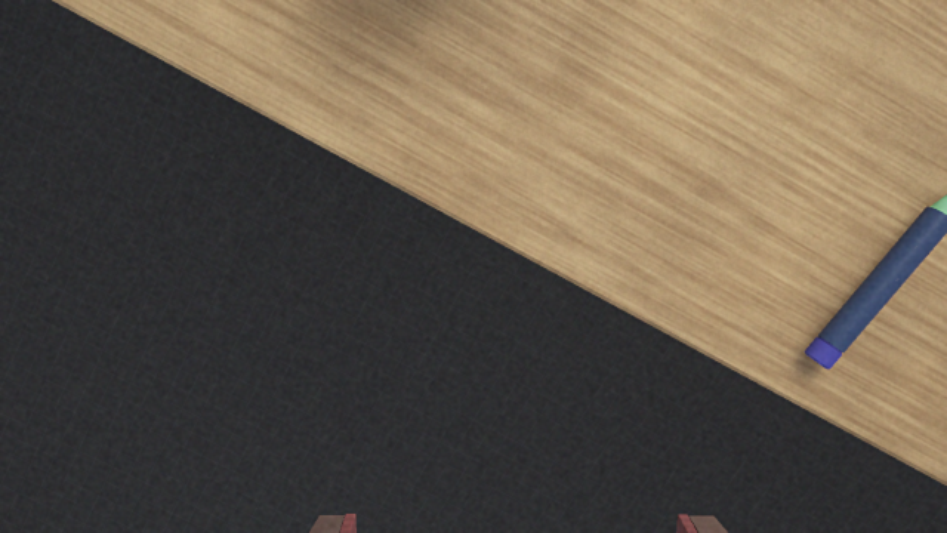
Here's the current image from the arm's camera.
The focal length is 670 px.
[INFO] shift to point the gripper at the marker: right 168 mm; up 25 mm
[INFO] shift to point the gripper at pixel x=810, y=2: right 131 mm; up 144 mm
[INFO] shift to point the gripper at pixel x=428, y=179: left 30 mm; up 70 mm
